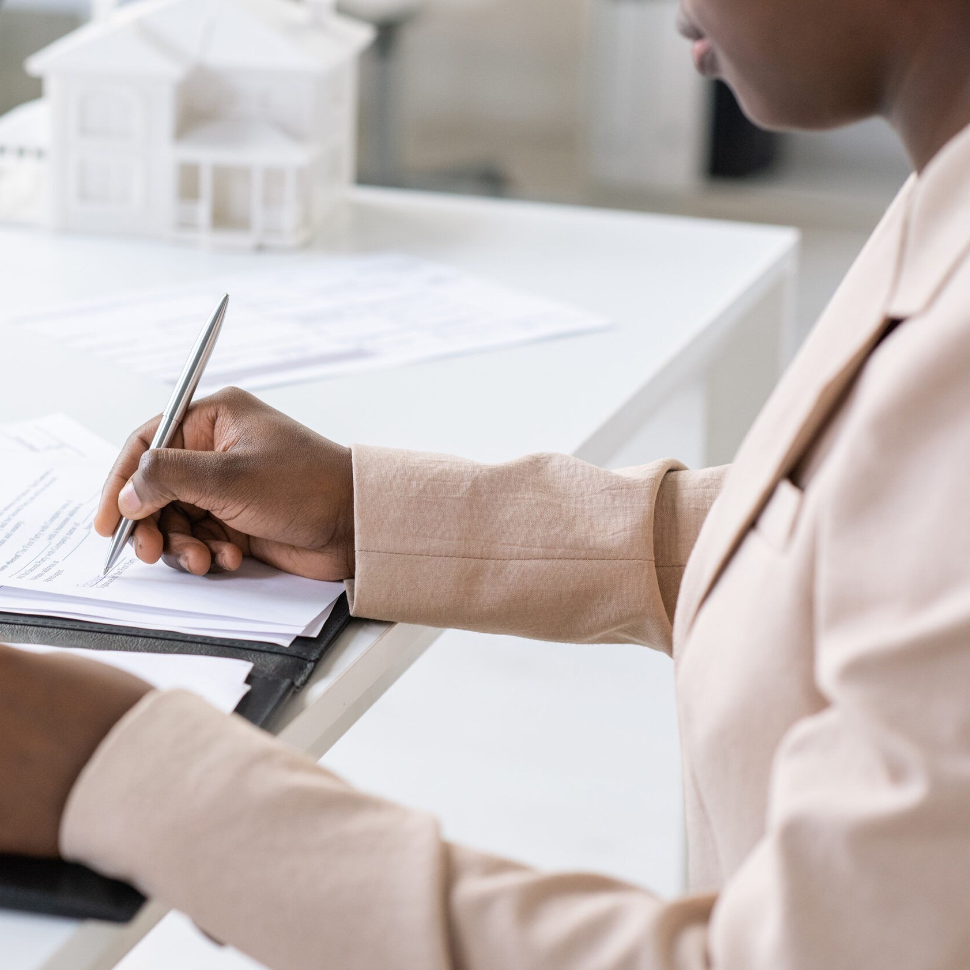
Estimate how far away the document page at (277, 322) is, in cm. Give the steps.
Opposite edges: (21, 318), (603, 325)
Real span ~ 33.4 cm
Apparent span = sqrt((603 - 21)**2 + (325 - 318)**2) = 582 px
Focal length ~ 3690 px
Depth = focal length * real span / apparent span = 3690 * 33.4 / 582 = 211.8 cm
